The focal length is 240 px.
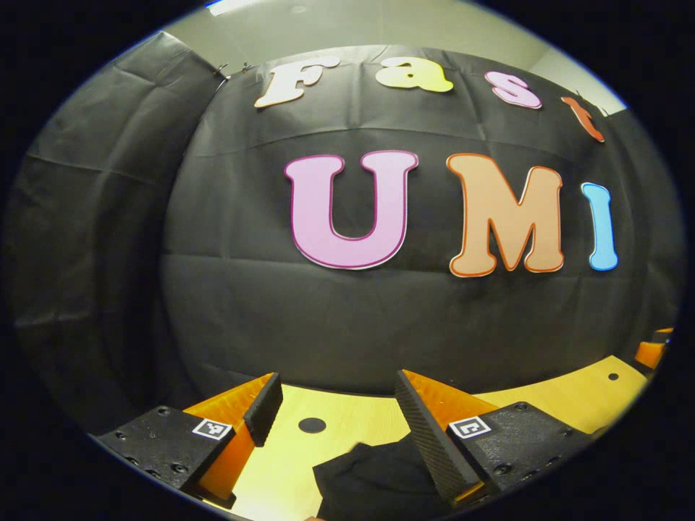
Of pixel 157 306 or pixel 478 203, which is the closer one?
pixel 478 203

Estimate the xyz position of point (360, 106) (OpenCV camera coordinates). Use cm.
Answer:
(3.6, -44.8, 46.3)

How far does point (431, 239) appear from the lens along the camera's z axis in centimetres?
42.5

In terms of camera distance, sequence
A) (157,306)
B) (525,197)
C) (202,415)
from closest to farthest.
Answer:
1. (202,415)
2. (525,197)
3. (157,306)

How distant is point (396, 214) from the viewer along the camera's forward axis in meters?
0.436

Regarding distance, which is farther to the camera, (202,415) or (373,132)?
(373,132)

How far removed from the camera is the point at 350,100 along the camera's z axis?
47.1 centimetres

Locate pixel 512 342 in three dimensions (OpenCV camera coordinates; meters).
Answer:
(0.387, 0.215, 0.401)

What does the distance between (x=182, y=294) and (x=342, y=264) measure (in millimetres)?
480

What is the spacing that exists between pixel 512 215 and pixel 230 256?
64.6 centimetres

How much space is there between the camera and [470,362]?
41.9 centimetres

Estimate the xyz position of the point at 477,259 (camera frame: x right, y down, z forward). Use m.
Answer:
(0.261, -0.003, 0.408)

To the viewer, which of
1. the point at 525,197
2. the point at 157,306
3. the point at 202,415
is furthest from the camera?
the point at 157,306

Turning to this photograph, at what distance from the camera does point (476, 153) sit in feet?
1.298

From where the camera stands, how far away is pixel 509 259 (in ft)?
1.296

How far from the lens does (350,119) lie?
46.5 centimetres

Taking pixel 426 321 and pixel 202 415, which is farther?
pixel 426 321

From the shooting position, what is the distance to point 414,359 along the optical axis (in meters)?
0.438

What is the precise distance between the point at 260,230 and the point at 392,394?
52.9 cm

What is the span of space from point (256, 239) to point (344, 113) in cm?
41.9

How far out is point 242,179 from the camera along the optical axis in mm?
512

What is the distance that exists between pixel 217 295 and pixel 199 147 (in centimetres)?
55.1

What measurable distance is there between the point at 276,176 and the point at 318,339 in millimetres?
435
